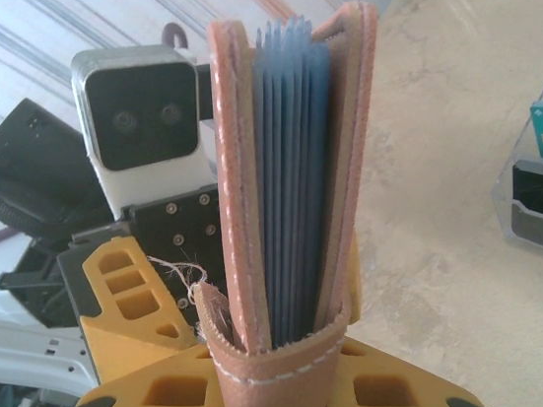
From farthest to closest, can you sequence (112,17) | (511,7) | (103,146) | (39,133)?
(112,17) > (511,7) > (39,133) > (103,146)

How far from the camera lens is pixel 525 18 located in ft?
1.345

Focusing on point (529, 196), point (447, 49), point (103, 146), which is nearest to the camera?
point (103, 146)

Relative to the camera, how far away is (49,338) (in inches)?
15.43

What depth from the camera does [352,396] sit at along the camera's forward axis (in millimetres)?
63

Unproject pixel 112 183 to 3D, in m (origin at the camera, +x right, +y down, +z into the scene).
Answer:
(-0.064, -0.008, 0.157)

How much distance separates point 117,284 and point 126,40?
59.2 cm

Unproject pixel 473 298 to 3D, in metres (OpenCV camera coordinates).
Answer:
(0.161, 0.076, 0.304)

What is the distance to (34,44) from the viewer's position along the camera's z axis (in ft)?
1.891

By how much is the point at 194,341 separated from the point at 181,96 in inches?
3.74

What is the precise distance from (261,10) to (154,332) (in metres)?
0.675

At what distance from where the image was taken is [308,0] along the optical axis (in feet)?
2.279

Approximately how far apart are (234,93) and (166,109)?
11.6 cm

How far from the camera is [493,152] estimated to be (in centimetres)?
35.8

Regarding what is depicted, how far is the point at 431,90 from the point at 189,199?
405 millimetres

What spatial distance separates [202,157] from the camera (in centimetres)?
17.7

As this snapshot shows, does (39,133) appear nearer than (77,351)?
Yes

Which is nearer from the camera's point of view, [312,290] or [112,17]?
[312,290]

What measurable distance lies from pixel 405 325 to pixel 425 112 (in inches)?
10.15

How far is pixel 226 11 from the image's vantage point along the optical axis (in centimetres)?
65.4

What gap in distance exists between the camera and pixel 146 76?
0.470ft

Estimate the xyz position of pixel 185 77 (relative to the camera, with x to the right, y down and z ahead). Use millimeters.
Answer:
(-33, -49, 152)

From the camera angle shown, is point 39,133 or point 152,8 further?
point 152,8
